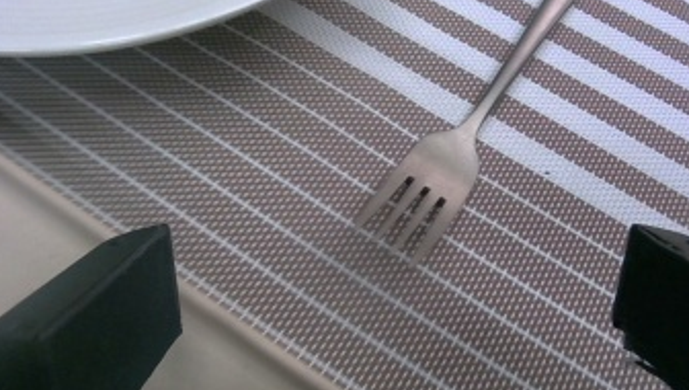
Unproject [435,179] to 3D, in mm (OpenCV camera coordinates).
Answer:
(29, -5, 140)

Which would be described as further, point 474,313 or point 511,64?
point 511,64

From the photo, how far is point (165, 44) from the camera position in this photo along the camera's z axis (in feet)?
0.499

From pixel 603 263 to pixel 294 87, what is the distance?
113 millimetres

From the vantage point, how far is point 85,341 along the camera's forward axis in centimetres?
6.1

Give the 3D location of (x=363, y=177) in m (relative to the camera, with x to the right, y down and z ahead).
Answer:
(0.006, -0.005, 0.139)

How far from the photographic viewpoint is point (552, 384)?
119 millimetres

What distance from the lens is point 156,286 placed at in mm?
79

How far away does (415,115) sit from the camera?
149mm

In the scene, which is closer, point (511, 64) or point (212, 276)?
point (212, 276)

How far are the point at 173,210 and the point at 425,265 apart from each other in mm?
75

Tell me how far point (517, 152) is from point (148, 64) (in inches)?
4.91

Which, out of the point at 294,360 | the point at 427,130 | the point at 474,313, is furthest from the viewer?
the point at 427,130

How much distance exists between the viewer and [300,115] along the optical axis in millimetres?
145

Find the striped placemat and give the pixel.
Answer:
(579, 306)

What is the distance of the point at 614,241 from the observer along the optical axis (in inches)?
5.42

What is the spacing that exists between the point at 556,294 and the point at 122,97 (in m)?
0.146

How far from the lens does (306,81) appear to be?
151 mm

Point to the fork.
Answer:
[454, 152]
